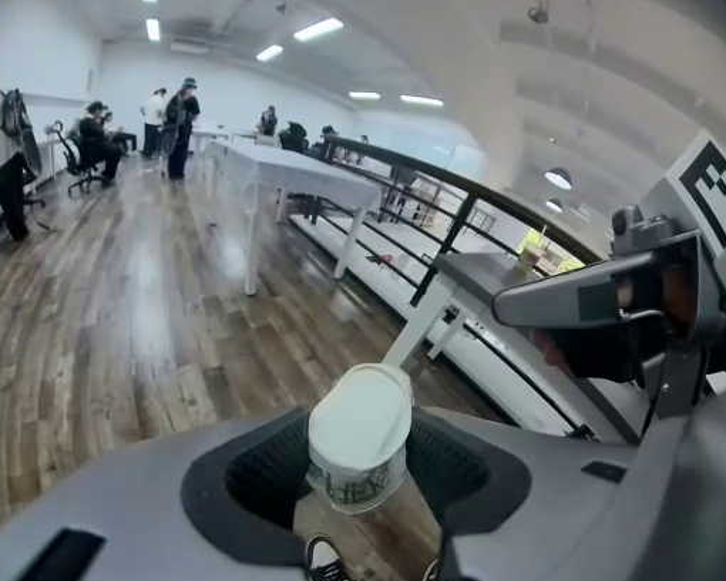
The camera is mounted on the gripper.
depth of pixel (x=278, y=288)
Answer in cm. Leave out the unit.
Answer:
134
Estimate depth: the white lidded cup near (x=359, y=435). Answer in cm. Leave out the unit.
Answer:
8
What's the distance from my viewpoint to pixel (x=494, y=380) in cm? Leave out the unit.
Answer:
120
Where along the depth axis is pixel (x=343, y=332), counting from the camera in cm? Leave out the unit.
Answer:
123
Is pixel (x=312, y=244) more than 90 cm from where the picture was taken?
Answer:
yep
Pixel (x=338, y=309) is less than 200 cm from camera, true?
Answer:
yep
Which one is more distant from the lens: pixel (x=302, y=201) or pixel (x=353, y=272)?
Answer:
pixel (x=302, y=201)
Calculate the distance from the white lidded cup near (x=359, y=435) to pixel (x=312, y=244). Answer in cm. Leave out the unit.
Answer:
207
